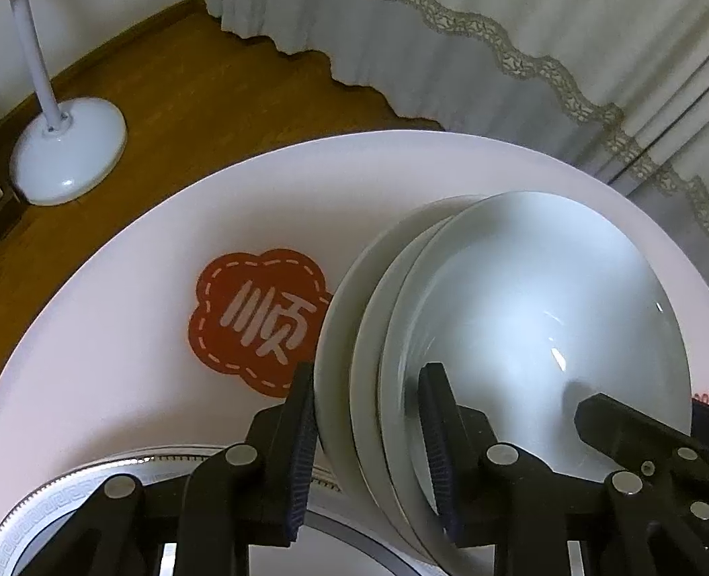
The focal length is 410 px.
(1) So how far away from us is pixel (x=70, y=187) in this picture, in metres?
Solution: roughly 0.856 m
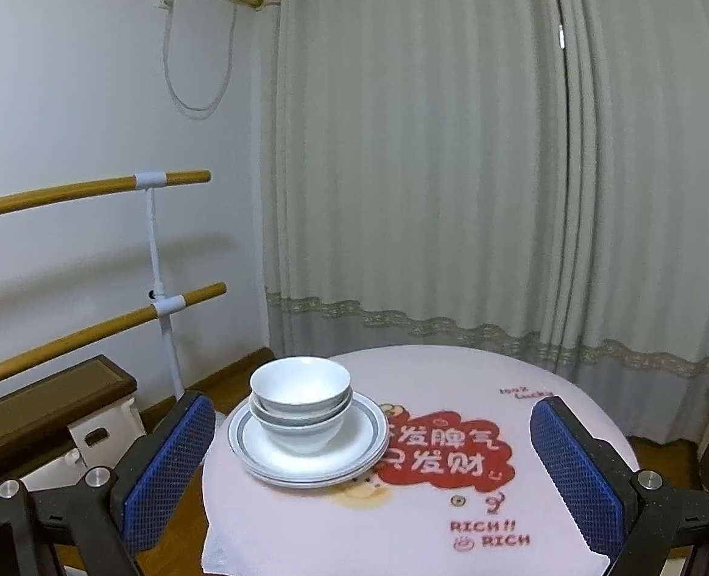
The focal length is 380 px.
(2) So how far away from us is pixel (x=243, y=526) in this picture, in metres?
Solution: roughly 0.275 m
